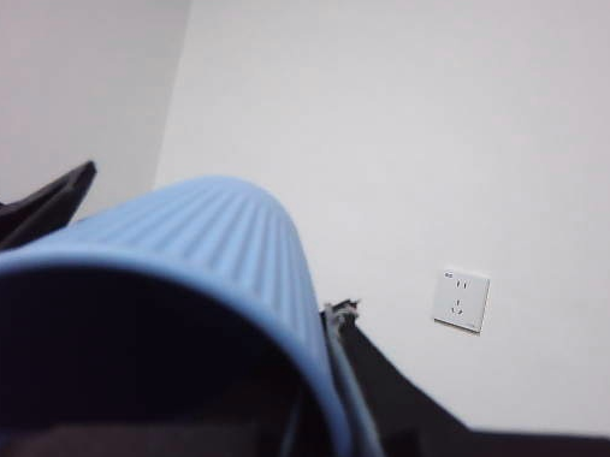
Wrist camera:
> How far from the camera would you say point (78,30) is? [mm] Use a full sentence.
The z-distance from the camera to point (78,30) is 1050 mm.
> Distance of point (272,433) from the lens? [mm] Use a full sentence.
Along the camera's viewing axis, point (272,433) is 71 mm out.
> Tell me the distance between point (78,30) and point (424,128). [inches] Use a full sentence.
The direct distance between point (78,30) and point (424,128) works out to 26.7 in.
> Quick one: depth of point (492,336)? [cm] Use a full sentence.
Along the camera's viewing axis, point (492,336) is 85.2 cm out.
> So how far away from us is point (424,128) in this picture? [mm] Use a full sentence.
The range from the camera to point (424,128) is 942 mm.
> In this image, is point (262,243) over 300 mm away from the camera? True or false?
False.
